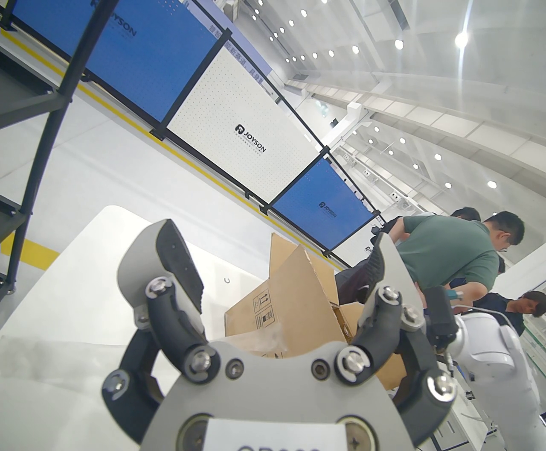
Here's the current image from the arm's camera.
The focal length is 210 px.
Prompt: I need the actual distance from the box at pixel (294, 299) to the point at (231, 320), not the on-screen one. No need to be exact.
Response: The direct distance between the box at pixel (294, 299) and the point at (231, 320) works out to 198 millimeters.

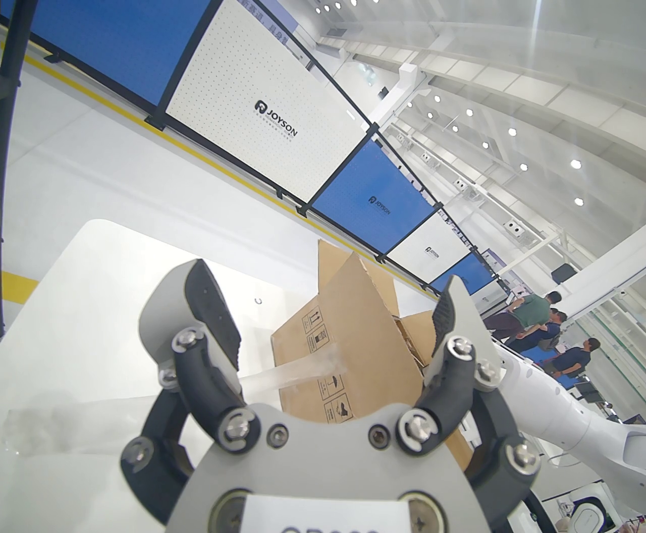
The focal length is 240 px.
Prompt: I need the actual distance from the point at (94, 437) to the point at (302, 184), not the on-screen one. No need to be exact.
Response: The direct distance between the point at (94, 437) and the point at (302, 184) works out to 2461 millimeters.

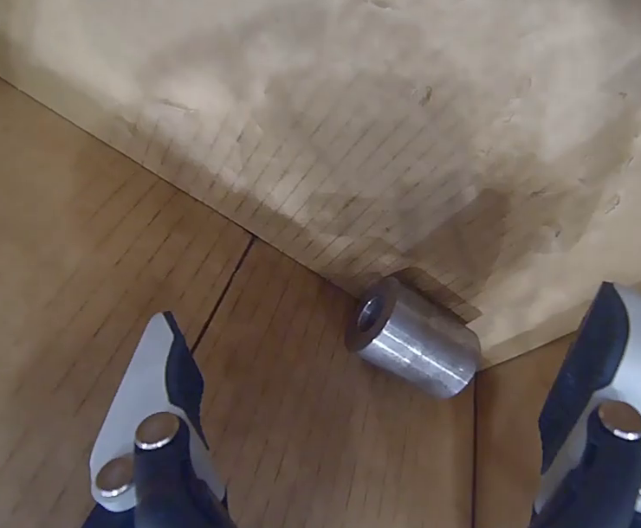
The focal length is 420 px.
Prompt: I need the actual distance from the point at (26, 353) to the point at (297, 16), not the on-screen one. No need to be exact.
Response: The direct distance between the point at (26, 353) and the point at (297, 16) works out to 149 millimeters.

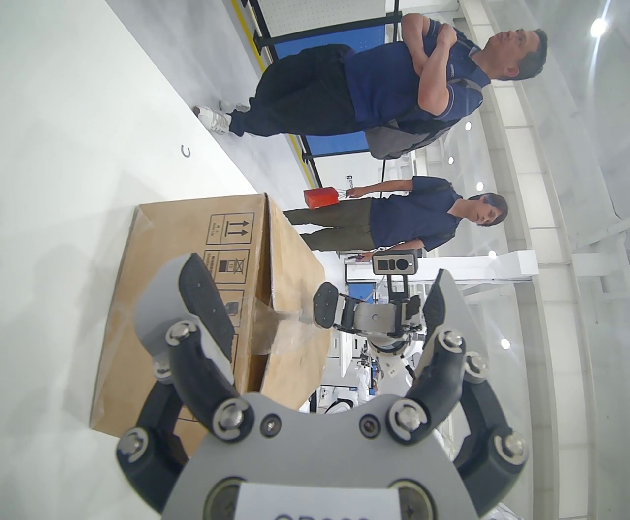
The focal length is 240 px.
Prompt: I need the actual distance from the box at pixel (162, 231) to the tape at pixel (276, 330), not the on-screen one. No need to be exact.
Response: The direct distance between the box at pixel (162, 231) and the tape at pixel (276, 330) works out to 172 millimeters.

